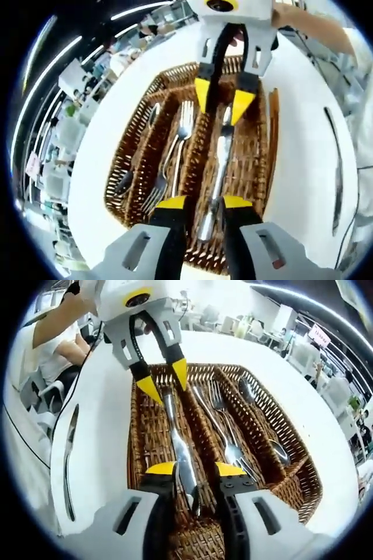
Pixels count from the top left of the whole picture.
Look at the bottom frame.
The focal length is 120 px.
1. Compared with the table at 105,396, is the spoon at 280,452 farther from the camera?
no
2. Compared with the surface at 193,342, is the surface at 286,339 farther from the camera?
yes
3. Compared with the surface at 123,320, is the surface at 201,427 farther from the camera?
yes
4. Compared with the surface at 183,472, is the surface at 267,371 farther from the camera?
yes
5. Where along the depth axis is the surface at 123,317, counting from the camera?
9 cm
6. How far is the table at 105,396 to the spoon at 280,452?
35 cm
